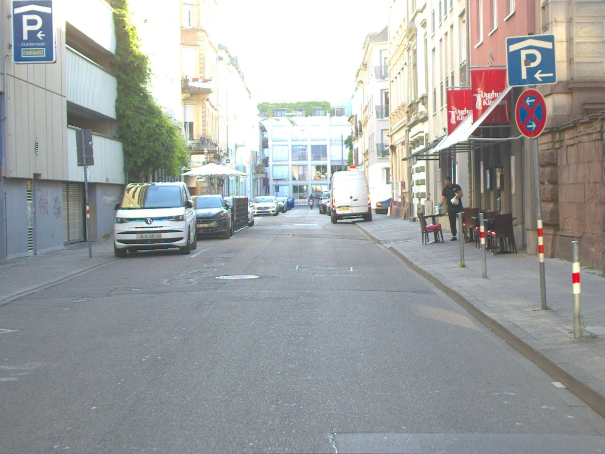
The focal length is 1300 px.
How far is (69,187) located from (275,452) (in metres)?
30.5

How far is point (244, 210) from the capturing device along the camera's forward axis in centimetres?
5234

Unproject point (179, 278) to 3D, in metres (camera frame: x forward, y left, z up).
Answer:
(22.98, 2.18, -0.90)

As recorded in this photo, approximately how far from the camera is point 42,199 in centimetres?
3390

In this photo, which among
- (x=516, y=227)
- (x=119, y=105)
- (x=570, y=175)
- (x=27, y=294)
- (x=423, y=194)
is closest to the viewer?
(x=27, y=294)

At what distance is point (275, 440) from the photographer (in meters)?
7.96

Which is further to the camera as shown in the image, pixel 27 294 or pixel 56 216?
pixel 56 216

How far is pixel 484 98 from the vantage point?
1329 inches

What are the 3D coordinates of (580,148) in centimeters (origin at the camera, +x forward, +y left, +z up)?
(2332, -503, 140)

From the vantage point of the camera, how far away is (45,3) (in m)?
31.0

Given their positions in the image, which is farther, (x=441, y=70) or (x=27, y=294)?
(x=441, y=70)

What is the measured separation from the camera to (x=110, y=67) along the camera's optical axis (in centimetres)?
4468

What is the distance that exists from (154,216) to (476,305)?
1628cm

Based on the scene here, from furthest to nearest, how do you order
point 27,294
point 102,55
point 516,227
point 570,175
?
point 102,55
point 516,227
point 570,175
point 27,294

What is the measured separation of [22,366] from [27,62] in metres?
21.0

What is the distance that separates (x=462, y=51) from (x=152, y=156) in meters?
13.7

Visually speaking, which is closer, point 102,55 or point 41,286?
point 41,286

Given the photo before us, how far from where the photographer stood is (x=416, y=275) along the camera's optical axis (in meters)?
23.0

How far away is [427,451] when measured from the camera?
7.57 m

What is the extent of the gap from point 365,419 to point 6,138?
75.0 ft

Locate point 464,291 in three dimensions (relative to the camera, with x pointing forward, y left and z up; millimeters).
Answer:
(19321, -2418, -962)

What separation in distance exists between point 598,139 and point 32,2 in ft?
50.0

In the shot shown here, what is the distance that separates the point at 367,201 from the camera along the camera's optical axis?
65.5 m
